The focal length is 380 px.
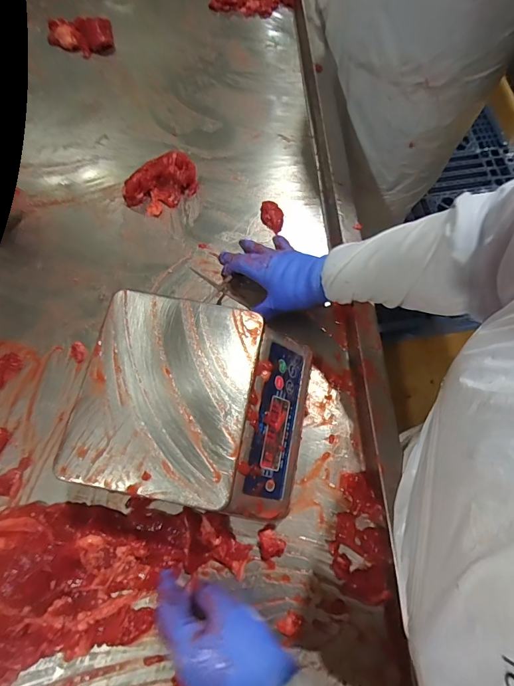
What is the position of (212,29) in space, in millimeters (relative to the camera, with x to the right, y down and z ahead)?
(-97, -677, 818)

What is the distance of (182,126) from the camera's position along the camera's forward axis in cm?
72.8

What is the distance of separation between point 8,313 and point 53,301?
7.0 centimetres

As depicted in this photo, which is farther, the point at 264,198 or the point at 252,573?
the point at 264,198

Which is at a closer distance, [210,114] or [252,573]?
[252,573]

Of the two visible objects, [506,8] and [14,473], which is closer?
[14,473]

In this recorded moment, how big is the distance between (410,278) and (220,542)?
38.5 centimetres

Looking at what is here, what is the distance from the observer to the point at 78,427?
410 millimetres

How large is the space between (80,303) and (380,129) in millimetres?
659

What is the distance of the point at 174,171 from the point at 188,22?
44.8cm

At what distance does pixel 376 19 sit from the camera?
0.628m

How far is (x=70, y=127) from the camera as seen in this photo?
2.458 ft

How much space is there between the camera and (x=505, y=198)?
0.323 m

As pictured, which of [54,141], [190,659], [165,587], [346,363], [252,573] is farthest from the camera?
[54,141]

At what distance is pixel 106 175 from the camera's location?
683 millimetres

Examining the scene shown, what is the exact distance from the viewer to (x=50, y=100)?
0.799 meters

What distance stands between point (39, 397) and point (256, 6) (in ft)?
2.995

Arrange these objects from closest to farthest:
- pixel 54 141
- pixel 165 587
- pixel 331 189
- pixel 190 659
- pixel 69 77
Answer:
pixel 190 659 < pixel 165 587 < pixel 331 189 < pixel 54 141 < pixel 69 77

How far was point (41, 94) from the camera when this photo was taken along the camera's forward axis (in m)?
0.820

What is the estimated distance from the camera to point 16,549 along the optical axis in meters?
0.448

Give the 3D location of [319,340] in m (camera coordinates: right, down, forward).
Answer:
(0.094, -0.005, 0.571)

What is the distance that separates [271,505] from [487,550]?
0.287 m

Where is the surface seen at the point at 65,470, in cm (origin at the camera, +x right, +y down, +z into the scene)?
(-20.0, 13.3, 39.5)
